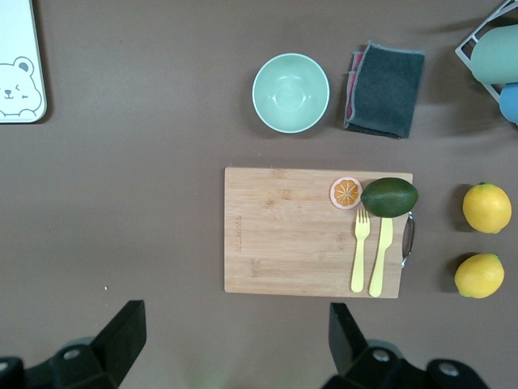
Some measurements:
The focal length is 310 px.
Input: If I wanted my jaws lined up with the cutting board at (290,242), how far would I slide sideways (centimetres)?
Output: 6.8 to the right
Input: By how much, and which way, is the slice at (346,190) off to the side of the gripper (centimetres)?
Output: 16.2 to the right
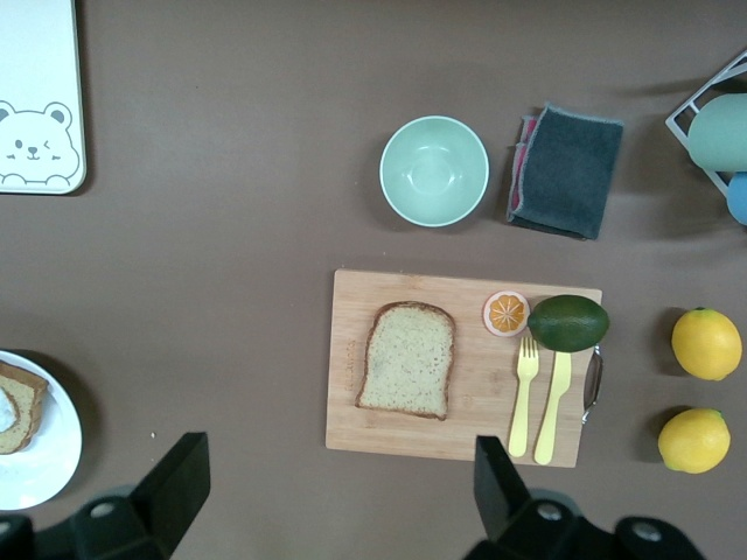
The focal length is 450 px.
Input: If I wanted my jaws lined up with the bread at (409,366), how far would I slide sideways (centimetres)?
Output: 5.6 to the right
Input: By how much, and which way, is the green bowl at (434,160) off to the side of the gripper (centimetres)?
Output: 8.3 to the right
